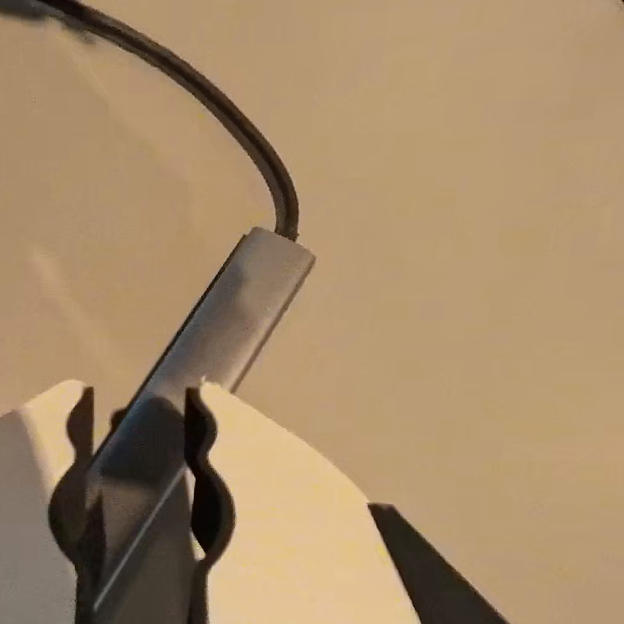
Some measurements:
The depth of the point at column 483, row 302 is 23.4cm.
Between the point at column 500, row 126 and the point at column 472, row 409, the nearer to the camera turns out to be the point at column 472, row 409.
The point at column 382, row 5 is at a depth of 26.5cm.
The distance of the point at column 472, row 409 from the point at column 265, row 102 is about 11.9cm.
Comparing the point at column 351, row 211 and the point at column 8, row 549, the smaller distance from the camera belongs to the point at column 8, row 549.
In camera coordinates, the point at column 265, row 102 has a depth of 22.7cm.
